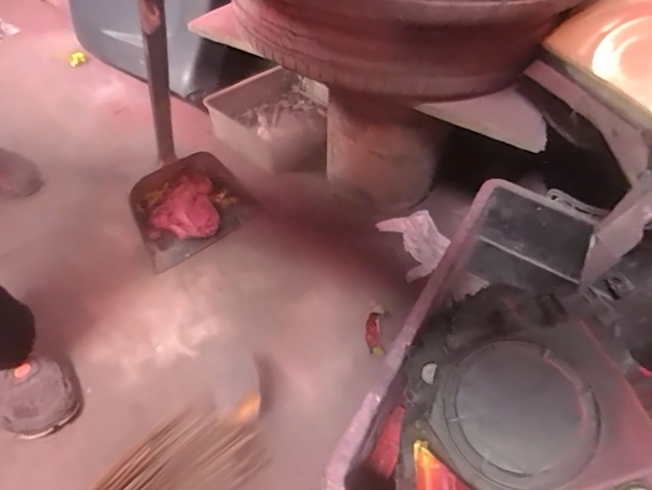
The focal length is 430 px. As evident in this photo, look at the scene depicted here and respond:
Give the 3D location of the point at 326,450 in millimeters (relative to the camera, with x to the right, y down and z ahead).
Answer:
(0, 313, 659)

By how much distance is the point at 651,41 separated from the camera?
0.581 meters

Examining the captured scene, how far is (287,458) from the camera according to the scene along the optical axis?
0.657 metres

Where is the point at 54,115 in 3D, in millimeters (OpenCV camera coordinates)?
(-769, -368, 1223)

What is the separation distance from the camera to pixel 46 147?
118.0 cm

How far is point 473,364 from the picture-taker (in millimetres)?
367

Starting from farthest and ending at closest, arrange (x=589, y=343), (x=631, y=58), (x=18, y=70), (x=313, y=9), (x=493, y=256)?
(x=18, y=70) → (x=493, y=256) → (x=631, y=58) → (x=313, y=9) → (x=589, y=343)

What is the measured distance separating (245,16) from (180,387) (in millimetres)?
612

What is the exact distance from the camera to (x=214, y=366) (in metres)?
0.699

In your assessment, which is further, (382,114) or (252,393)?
(382,114)

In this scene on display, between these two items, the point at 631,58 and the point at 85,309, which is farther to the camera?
the point at 85,309

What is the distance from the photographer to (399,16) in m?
0.545

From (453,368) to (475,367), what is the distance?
0.019 metres

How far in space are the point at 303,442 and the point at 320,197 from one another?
0.541 m

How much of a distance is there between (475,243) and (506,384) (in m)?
0.528

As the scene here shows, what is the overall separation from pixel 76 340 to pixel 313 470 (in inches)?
19.03

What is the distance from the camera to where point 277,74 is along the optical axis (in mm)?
1279

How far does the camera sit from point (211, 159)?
96.4 cm

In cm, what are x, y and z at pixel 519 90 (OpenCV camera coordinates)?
(31.6, -25.2, 70.3)

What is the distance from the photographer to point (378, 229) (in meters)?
0.970

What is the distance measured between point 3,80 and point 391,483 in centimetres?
146.9

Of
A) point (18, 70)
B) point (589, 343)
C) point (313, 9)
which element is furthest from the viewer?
point (18, 70)

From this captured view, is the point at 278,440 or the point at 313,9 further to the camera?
the point at 278,440
